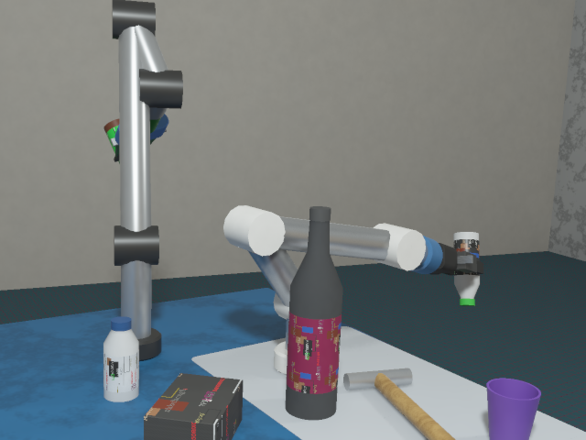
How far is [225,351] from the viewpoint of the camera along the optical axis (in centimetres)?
117.7

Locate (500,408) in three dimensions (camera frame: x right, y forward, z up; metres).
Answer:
(0.273, 0.859, -0.247)

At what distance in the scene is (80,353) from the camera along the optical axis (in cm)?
114.0

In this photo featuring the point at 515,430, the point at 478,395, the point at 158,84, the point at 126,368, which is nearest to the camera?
the point at 515,430

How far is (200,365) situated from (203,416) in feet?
1.031

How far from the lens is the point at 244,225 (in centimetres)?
98.0

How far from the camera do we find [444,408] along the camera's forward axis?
0.987 m

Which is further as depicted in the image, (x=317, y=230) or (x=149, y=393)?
(x=149, y=393)

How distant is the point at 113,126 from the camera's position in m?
1.400

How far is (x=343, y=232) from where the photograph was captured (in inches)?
41.18

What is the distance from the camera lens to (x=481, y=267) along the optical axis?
130.8 centimetres

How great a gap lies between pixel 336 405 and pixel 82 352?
1.553 ft

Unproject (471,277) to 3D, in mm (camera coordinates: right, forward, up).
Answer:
(358, 1312, -115)

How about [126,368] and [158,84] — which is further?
[158,84]

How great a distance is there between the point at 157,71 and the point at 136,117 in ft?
0.300

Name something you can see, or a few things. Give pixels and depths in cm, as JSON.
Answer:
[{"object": "cup", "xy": [510, 411], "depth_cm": 85.2}, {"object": "hammer", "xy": [397, 398], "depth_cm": 96.6}, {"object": "bottle", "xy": [121, 362], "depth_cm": 95.1}]

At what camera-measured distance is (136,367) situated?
0.972m

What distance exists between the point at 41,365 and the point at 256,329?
41.2cm
